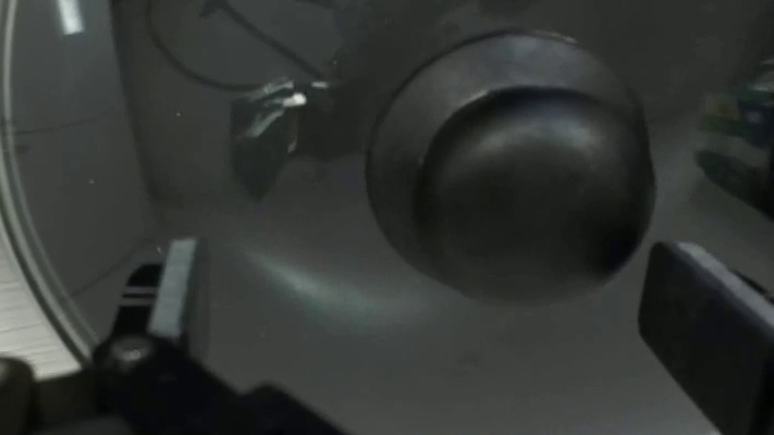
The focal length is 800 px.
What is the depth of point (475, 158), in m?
0.148
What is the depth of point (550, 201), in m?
0.150
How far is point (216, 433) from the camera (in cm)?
9.1
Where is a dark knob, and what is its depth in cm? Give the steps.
Location: (537, 187)
Endpoints: (368, 192), (649, 147)
Size in the image = √((649 − 368)² + (192 − 147)²) = 285 px
Actual size ≈ 5.5 cm
Distance from the camera = focal length × actual size / size in the image = 800 × 5.5 / 285 = 15.4 cm
